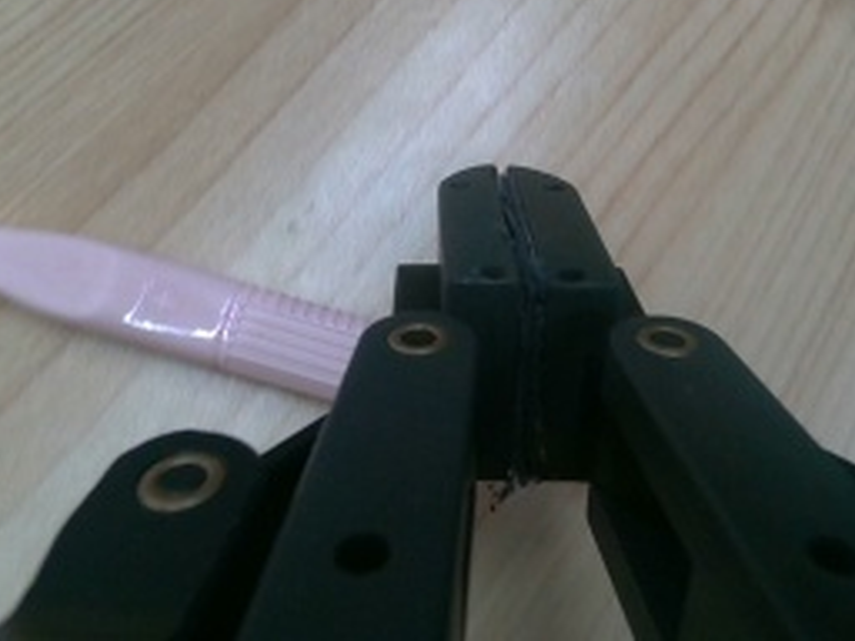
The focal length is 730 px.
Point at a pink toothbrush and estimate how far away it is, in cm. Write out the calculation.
Location: (48, 275)
Edges: (34, 308), (56, 235)
Size in pixels = √((56 − 34)² + (308 − 235)²) = 76 px
True size ≈ 1.1 cm
Distance = focal length × true size / size in pixels = 730 × 1.1 / 76 = 10.6 cm
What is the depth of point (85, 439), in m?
0.101
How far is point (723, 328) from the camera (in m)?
0.114
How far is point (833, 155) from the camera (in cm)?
12.5
